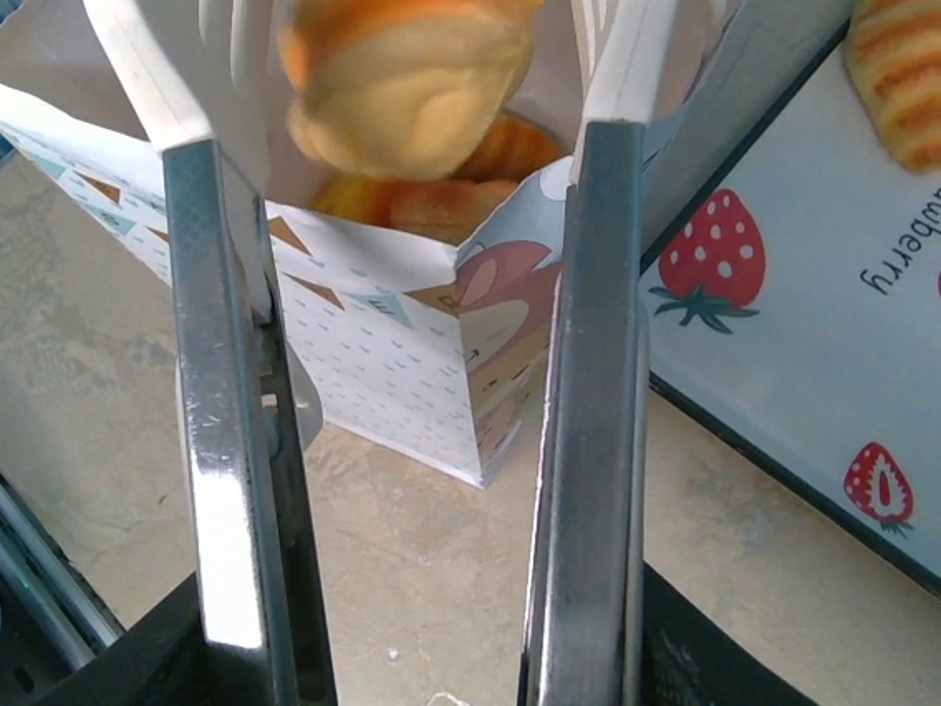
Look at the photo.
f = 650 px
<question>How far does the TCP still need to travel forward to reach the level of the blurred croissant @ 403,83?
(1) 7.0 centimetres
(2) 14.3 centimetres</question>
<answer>1</answer>
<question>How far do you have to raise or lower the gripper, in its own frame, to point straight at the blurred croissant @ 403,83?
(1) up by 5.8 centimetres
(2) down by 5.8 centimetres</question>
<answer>1</answer>
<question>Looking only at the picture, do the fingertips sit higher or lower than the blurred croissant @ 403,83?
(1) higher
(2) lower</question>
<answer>2</answer>
